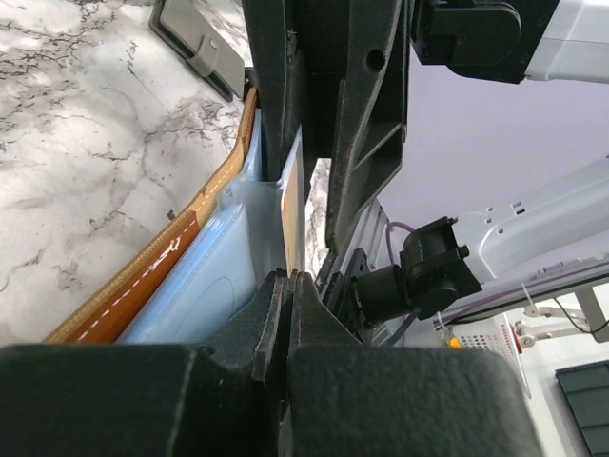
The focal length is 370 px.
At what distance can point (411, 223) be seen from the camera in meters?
0.735

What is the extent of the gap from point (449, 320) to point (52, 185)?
2.399 feet

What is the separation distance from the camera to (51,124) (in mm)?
212

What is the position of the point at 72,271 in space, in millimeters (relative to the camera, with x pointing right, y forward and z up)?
(-121, 190, -20)

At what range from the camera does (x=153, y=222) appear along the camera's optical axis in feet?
0.815

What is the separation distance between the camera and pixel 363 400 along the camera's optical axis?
30mm

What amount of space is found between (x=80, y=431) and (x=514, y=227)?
0.397 m

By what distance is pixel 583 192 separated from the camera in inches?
13.18

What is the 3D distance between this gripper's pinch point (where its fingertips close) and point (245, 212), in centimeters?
4.2

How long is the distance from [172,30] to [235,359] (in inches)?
13.70

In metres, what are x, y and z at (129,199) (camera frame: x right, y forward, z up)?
(-0.115, 0.239, 0.022)

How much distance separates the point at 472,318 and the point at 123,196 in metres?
0.696

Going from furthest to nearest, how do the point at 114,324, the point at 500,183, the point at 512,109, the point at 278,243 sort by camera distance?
the point at 500,183, the point at 512,109, the point at 278,243, the point at 114,324

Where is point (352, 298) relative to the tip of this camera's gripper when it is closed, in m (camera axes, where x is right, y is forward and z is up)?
(0.060, 0.294, -0.059)

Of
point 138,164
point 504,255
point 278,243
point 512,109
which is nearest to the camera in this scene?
point 278,243

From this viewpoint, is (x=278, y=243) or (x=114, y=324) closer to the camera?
(x=114, y=324)

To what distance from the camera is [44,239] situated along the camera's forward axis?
185mm

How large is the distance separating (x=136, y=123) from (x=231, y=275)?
210 mm

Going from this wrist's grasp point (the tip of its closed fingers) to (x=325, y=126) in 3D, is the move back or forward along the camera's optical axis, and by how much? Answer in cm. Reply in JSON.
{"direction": "forward", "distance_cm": 5.8}

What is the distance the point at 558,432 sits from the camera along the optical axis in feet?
6.891

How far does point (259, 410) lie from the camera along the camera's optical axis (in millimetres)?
64

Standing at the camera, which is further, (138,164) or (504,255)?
(504,255)

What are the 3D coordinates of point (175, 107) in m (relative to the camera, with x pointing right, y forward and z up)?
(-0.113, 0.317, 0.108)

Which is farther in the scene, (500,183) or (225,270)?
(500,183)

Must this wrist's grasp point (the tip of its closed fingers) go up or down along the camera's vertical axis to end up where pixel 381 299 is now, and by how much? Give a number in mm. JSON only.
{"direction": "down", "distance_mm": 58}

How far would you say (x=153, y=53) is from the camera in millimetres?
320

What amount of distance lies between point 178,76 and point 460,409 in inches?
14.52
